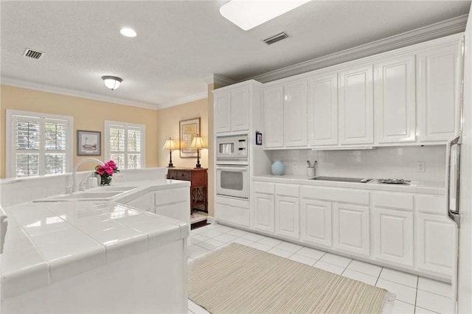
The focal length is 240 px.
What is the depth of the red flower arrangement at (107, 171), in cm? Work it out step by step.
Opposite edges: (95, 173), (116, 164)
Actual span ≈ 23.2 cm
Span in the image = √((116 - 95)² + (173 - 164)²) = 23 px
Distance from the camera = focal length × actual span / span in the image = 240 × 23.2 / 23 = 242.1 cm
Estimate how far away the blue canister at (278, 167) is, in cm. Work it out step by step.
Opposite edges: (277, 159), (277, 175)
Actual span ≈ 24.3 cm
Span in the image = 175 - 159 = 16 px
Distance from the camera = focal length × actual span / span in the image = 240 × 24.3 / 16 = 364.5 cm
